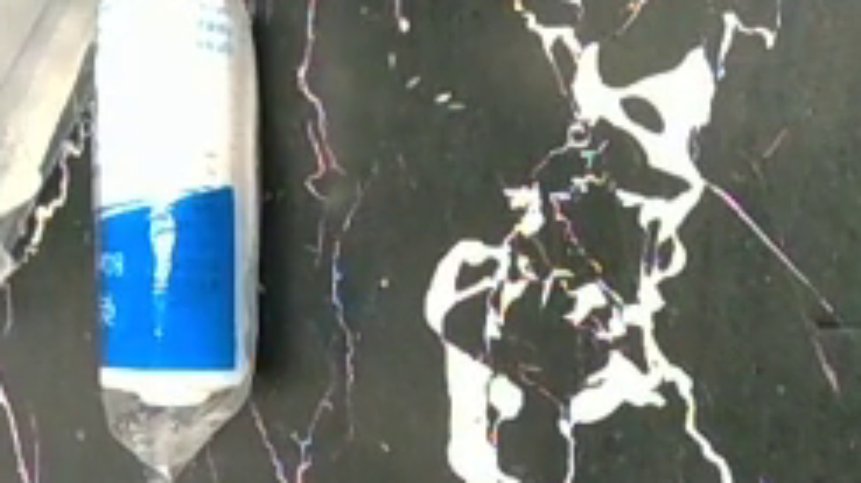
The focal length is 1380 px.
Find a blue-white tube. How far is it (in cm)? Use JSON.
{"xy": [173, 201], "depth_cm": 27.4}
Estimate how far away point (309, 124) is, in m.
0.289
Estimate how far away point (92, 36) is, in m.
0.293
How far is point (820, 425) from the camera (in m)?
0.231
